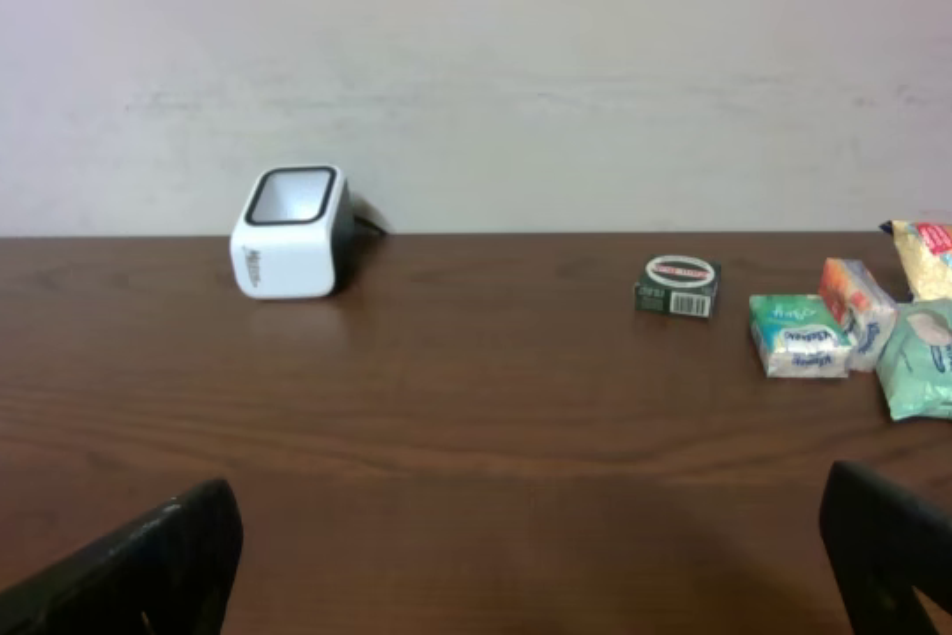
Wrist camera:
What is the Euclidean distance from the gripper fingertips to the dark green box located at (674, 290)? Around 15.1 inches, I'd say.
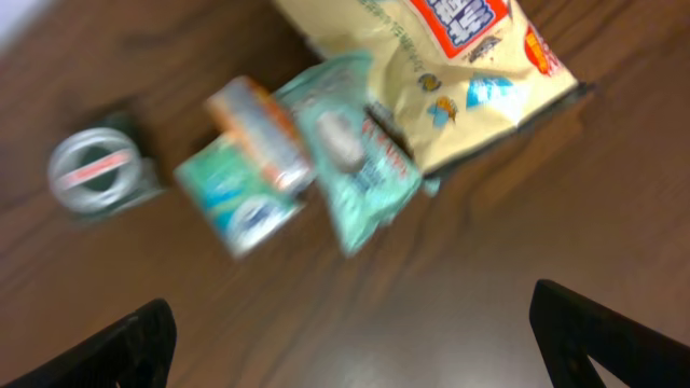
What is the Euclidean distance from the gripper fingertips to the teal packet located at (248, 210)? Around 6.5 inches, I'd say.
